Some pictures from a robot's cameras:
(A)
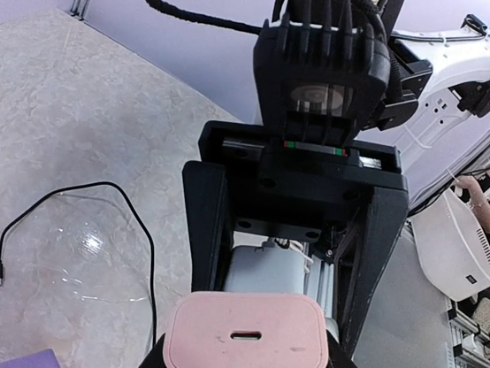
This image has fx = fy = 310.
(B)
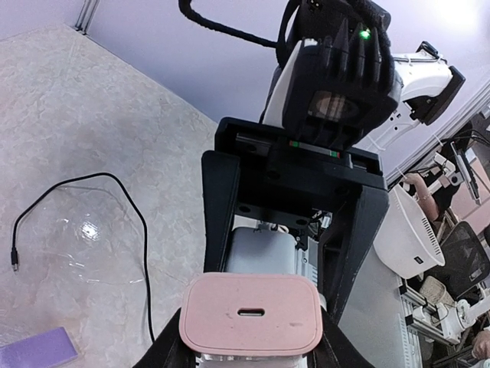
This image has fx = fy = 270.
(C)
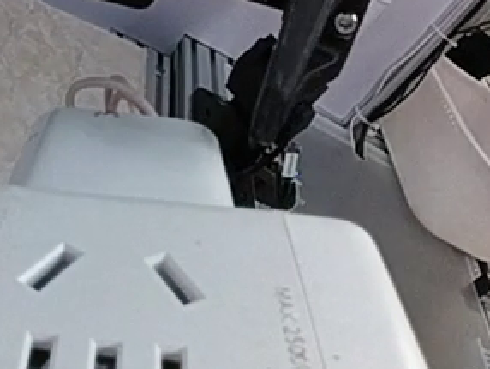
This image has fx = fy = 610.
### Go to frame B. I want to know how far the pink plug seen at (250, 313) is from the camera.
76 mm

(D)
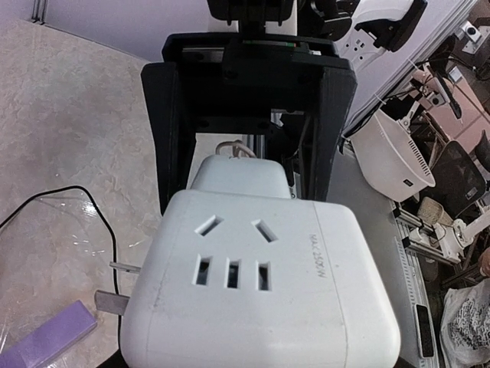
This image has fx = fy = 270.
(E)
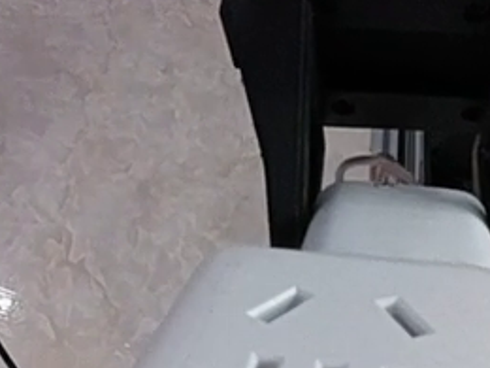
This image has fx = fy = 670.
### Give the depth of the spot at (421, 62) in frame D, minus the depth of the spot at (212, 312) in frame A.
532 mm

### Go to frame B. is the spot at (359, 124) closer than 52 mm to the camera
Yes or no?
No

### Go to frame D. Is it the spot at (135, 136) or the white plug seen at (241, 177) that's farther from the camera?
The spot at (135, 136)

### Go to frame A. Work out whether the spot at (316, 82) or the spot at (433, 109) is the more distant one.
The spot at (433, 109)

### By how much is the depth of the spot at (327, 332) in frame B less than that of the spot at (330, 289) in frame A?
419 mm

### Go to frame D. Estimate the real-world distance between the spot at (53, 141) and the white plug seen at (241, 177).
406 mm

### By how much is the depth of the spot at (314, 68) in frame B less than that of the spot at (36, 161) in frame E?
366 mm

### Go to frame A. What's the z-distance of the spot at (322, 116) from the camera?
108 mm

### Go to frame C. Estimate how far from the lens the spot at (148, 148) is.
102 mm

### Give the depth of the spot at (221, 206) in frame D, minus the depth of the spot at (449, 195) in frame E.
-69 mm

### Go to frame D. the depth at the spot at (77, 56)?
488 mm

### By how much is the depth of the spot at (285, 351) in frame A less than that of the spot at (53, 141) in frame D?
286 mm

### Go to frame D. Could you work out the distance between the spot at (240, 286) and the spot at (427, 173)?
1003 mm

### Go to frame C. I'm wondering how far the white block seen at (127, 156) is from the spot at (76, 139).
9 mm

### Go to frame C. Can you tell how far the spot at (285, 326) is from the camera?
65 mm

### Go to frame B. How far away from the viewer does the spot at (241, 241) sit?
138 mm

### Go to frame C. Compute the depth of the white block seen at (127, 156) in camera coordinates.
99 mm

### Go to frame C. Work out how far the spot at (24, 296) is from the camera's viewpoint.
61 mm

